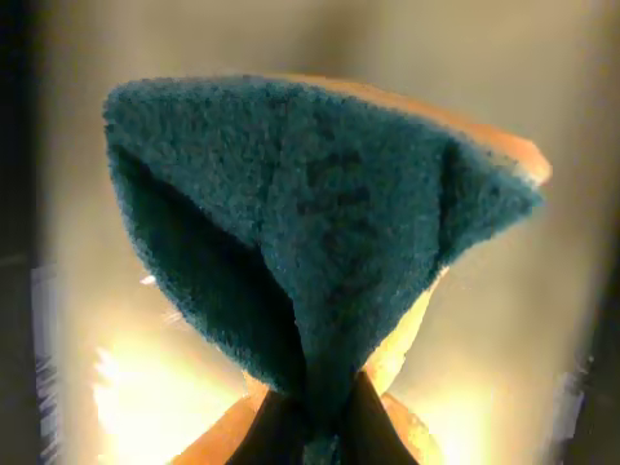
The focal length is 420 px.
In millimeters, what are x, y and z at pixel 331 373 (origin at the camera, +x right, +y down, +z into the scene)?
(4, 27, 81)

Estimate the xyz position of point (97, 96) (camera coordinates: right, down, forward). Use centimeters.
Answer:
(-6.1, -3.9, 12.2)

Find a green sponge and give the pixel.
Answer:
(314, 221)

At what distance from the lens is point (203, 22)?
114 millimetres

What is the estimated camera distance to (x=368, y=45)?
0.363 ft

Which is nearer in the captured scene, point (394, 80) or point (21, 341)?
point (394, 80)

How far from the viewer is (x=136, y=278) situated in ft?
0.438

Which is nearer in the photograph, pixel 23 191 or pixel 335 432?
pixel 335 432

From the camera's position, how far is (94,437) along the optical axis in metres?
0.149

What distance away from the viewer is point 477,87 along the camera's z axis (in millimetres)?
110

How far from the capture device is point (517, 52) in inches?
4.22

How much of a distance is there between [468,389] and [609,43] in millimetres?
106

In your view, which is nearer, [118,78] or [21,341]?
[118,78]

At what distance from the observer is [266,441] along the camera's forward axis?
0.203 feet

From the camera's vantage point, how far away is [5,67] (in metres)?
0.122

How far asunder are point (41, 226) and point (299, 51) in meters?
0.095

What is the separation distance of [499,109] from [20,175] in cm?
14.0
